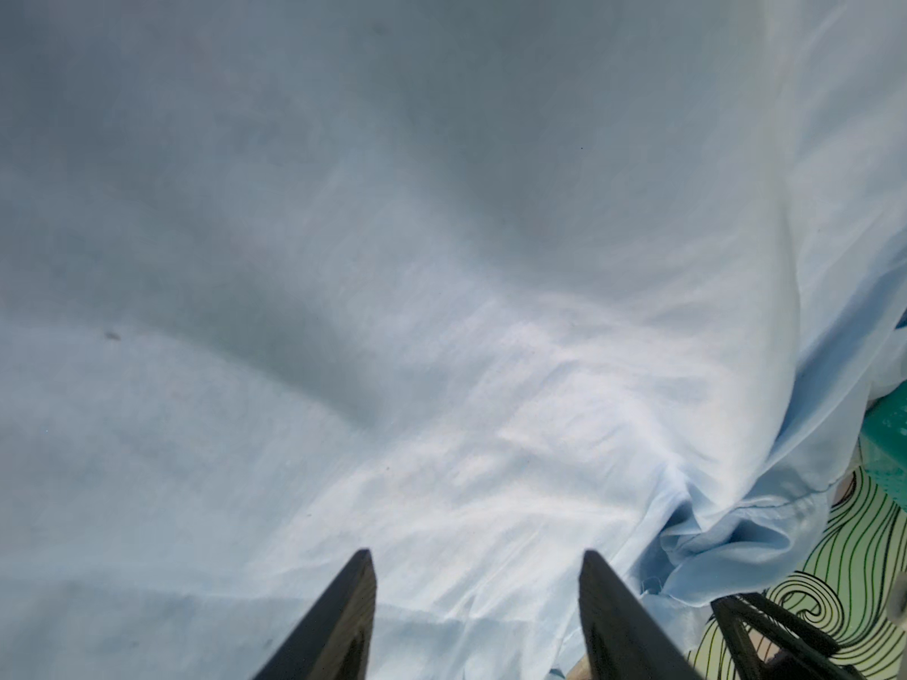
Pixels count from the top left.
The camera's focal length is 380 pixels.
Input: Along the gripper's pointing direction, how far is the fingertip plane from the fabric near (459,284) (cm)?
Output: Measured along the approach axis, the fingertips are short of the fabric near (459,284) by 4.5 centimeters.
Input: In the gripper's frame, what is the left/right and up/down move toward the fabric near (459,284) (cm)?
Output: The in-plane displacement from the gripper axis to the fabric near (459,284) amounts to 0.3 centimeters to the left and 5.4 centimeters up.
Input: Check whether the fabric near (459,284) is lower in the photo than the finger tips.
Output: No.
